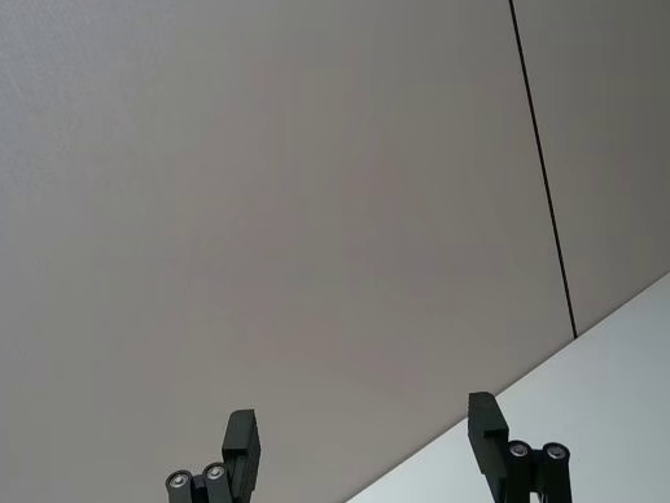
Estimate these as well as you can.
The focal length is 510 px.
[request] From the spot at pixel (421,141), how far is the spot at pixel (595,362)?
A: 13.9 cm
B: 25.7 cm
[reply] B
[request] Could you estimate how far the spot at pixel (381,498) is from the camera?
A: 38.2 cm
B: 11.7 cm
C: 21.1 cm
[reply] A
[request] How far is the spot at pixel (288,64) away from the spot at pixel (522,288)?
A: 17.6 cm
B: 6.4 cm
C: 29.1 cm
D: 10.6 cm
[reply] C
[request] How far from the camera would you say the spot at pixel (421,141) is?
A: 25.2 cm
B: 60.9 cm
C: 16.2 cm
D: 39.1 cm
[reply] D
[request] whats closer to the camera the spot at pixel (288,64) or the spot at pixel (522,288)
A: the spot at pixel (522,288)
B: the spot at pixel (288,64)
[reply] B
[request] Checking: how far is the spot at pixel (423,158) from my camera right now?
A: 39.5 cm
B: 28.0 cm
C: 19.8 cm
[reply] A
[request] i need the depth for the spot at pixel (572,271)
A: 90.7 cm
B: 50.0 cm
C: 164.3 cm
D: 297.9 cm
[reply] B
